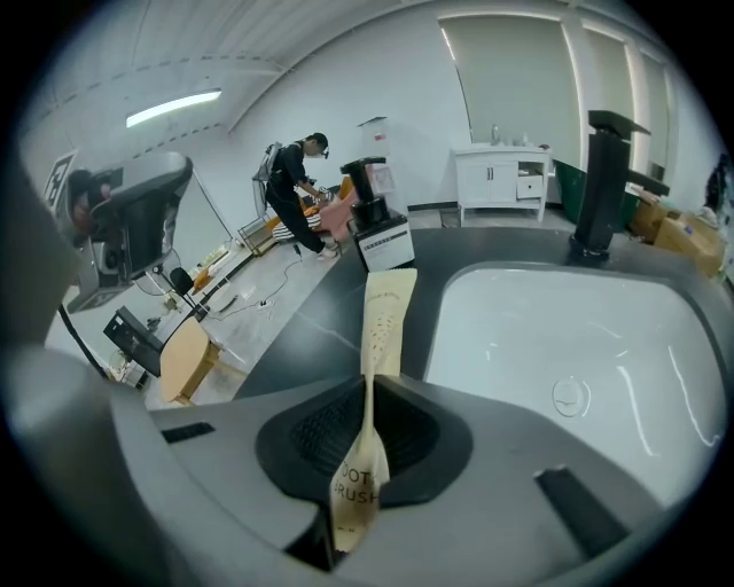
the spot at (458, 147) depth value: 162 centimetres
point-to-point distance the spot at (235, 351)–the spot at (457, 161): 291 centimetres
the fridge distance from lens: not found
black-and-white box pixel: (379, 234)
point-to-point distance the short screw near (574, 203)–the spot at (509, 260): not in this picture
